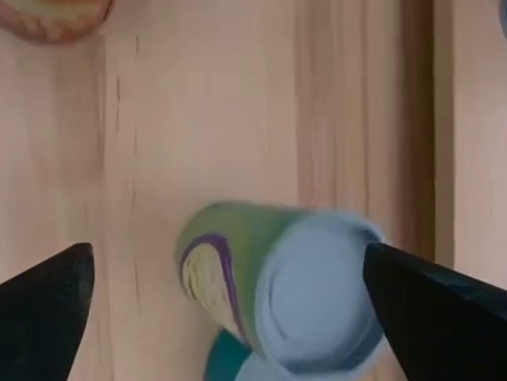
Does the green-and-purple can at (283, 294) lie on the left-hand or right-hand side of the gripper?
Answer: To reach the green-and-purple can at (283, 294), the hand has to go right.
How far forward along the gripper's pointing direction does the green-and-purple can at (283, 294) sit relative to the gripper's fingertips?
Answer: The along-axis distance from the fingertips to the green-and-purple can at (283, 294) works out to 37 mm.
